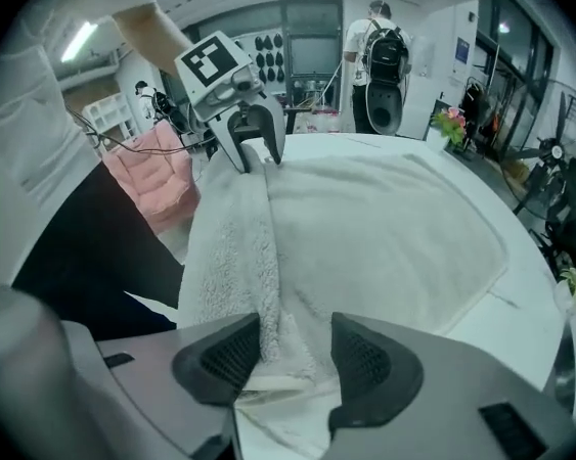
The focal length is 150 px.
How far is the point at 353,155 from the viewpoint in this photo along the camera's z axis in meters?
0.30

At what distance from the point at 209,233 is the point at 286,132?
4.093 feet

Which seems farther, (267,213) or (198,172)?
(198,172)

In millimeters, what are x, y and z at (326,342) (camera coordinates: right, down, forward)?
(32, 95, 109)

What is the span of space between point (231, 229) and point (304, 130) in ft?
8.90

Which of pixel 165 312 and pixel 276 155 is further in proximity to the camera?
pixel 165 312

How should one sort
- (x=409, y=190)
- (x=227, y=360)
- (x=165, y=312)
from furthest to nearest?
1. (x=165, y=312)
2. (x=409, y=190)
3. (x=227, y=360)

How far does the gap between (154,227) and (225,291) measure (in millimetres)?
1203

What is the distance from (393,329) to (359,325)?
0.02m

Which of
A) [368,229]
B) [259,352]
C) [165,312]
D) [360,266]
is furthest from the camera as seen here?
[165,312]

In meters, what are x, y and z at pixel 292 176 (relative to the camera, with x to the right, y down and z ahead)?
(0.006, -0.087, 0.246)

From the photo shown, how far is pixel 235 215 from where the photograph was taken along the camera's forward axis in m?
0.17

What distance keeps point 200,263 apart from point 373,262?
0.557ft

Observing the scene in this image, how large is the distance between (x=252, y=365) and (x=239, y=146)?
257 millimetres

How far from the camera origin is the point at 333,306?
11.4 centimetres

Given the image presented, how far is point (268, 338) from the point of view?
0.325 feet

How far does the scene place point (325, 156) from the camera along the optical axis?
0.974ft

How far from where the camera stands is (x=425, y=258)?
0.14m

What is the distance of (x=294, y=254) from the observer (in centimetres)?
14.9

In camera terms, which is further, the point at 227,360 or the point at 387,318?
the point at 387,318

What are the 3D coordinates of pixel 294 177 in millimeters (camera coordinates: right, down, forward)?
(9, -85, 244)

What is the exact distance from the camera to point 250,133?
2.069 feet

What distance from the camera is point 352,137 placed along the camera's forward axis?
1.252ft
